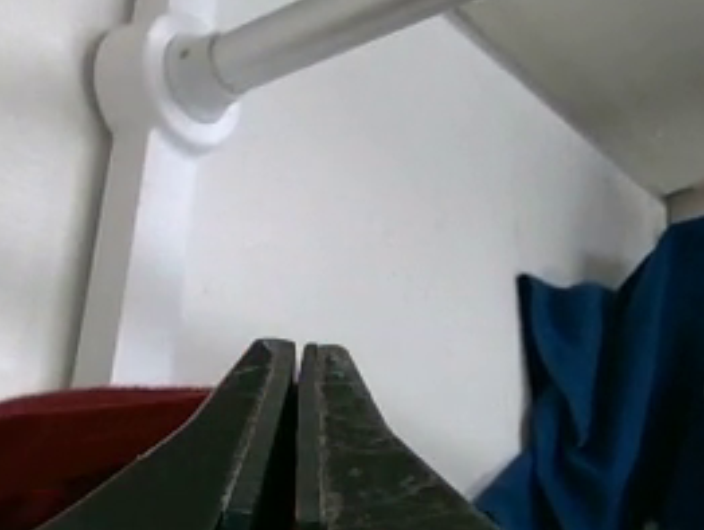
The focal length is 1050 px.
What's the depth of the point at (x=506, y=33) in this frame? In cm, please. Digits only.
75.2
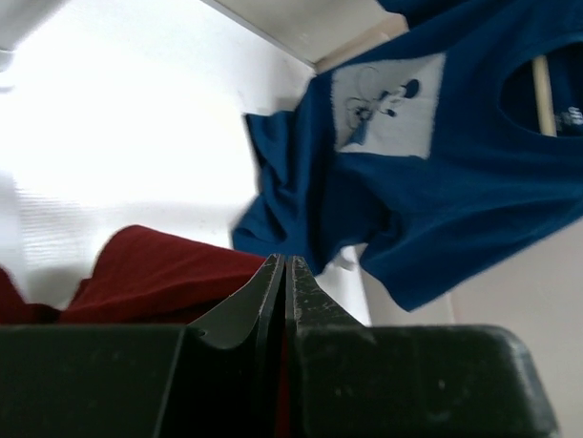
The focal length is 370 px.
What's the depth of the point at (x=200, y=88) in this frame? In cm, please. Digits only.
44.6
